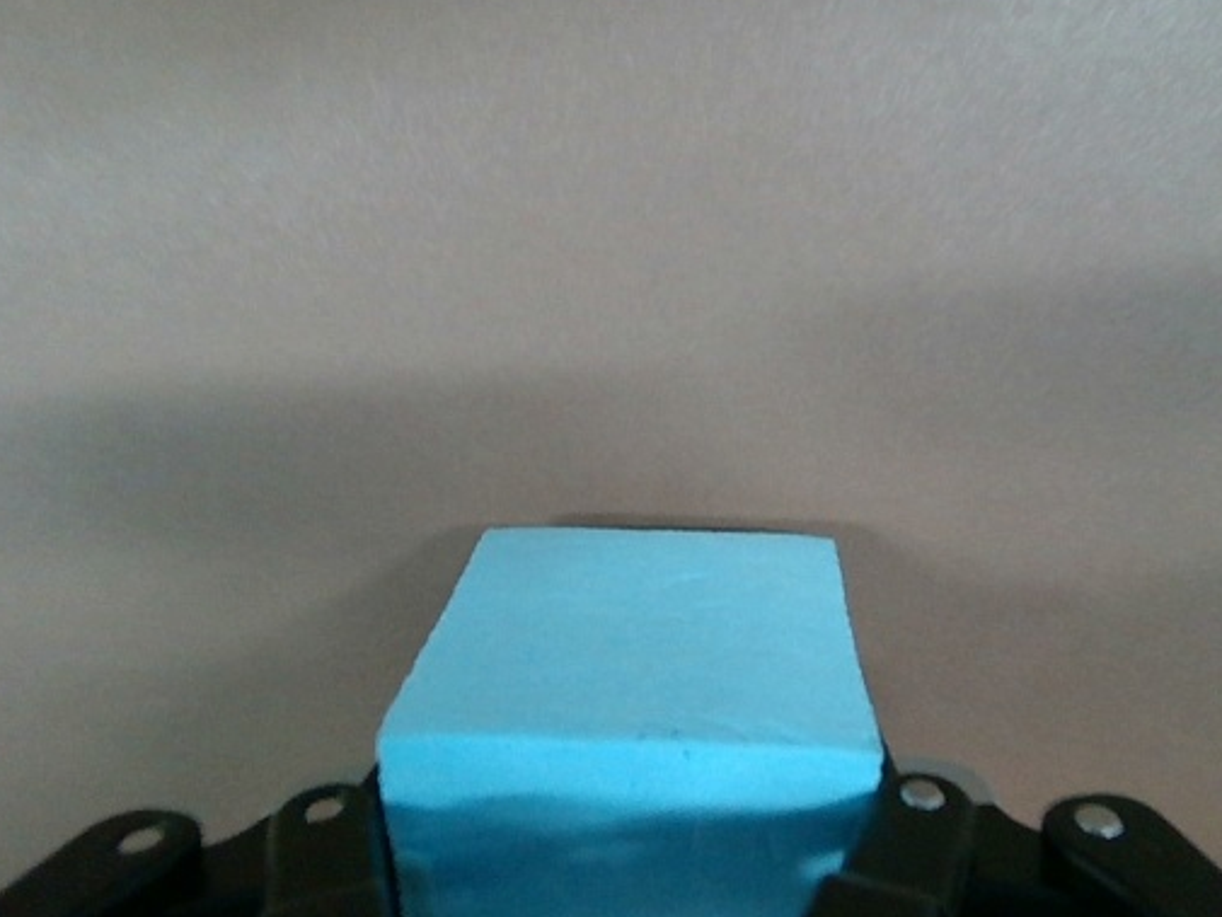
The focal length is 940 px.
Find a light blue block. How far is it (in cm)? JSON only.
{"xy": [632, 744], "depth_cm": 10.7}
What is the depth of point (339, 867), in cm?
9.8
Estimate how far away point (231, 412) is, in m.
0.181
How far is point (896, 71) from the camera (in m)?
0.167
